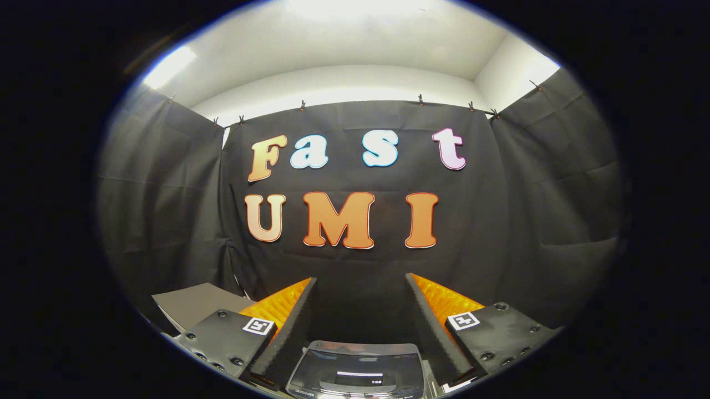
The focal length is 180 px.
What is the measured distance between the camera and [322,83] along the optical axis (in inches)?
46.29

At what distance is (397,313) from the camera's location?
0.812 meters

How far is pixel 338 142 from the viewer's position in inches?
38.56

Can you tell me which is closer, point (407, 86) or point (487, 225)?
point (487, 225)

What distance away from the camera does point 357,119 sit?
999 millimetres

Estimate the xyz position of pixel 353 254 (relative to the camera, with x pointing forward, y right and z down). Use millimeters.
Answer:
(892, -36, 307)

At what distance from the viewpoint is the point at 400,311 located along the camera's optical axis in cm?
81.2

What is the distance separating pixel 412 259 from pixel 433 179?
0.492 metres

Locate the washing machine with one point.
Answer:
[357, 371]

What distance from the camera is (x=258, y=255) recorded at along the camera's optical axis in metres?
0.972

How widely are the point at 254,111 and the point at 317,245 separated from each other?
1439mm

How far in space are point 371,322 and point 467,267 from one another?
668 mm

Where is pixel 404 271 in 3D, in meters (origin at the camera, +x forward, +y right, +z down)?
(0.845, 0.228, 0.414)

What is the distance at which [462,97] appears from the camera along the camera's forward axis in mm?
1071

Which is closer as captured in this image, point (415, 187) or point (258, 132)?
point (415, 187)

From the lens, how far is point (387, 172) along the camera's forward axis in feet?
3.000

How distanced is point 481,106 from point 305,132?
147.2cm

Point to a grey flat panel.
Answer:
[194,305]
